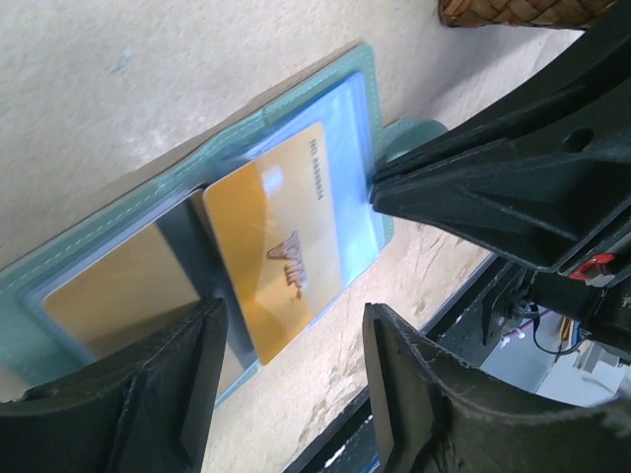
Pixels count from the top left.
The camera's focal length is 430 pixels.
pixel (582, 244) distance from viewpoint - 0.16 metres
farther one between pixel (26, 242) and pixel (343, 92) - pixel (343, 92)
distance between pixel (343, 92) and pixel (582, 244) - 0.11 metres
depth order pixel (391, 133) vs pixel (160, 344) - farther - pixel (391, 133)
nearest pick (pixel (285, 327), pixel (284, 201)) - pixel (284, 201)
3D distance between pixel (160, 344) and pixel (26, 242) - 0.05 metres
range pixel (284, 201) to pixel (285, 327) - 0.06 metres
